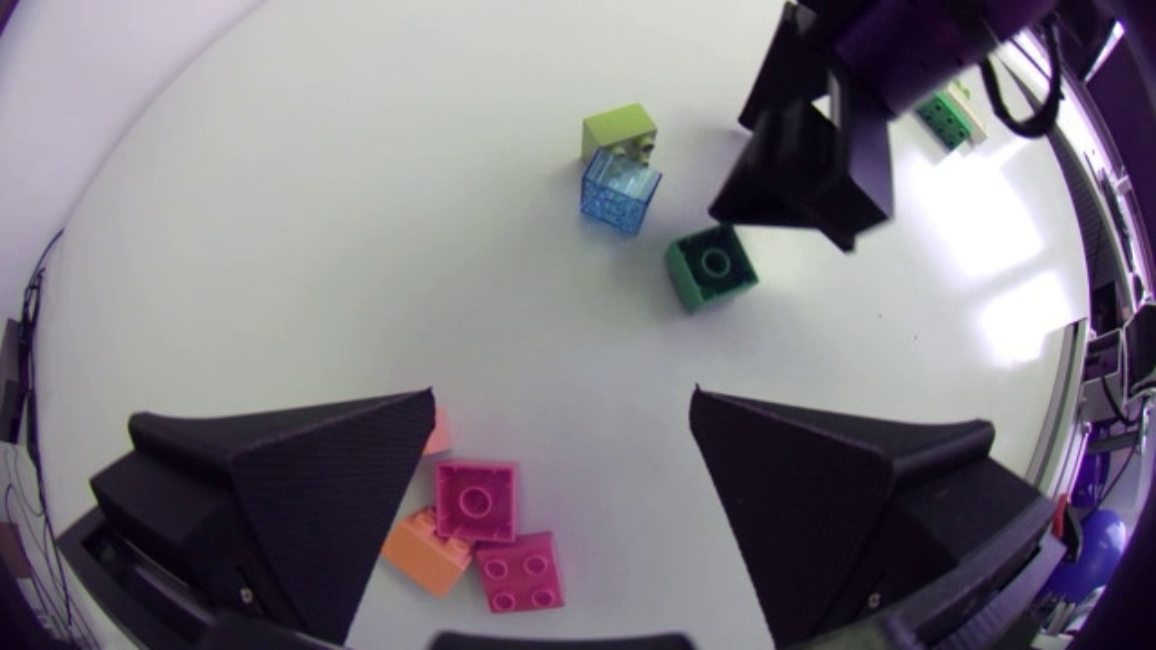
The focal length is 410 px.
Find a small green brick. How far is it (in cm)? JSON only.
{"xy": [708, 264], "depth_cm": 17.6}
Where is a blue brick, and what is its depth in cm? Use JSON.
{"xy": [620, 181], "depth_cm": 17.1}
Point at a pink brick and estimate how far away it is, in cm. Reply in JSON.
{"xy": [515, 566], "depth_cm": 13.7}
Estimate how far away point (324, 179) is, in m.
0.21
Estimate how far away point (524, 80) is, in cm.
22.9
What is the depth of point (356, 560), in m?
0.06
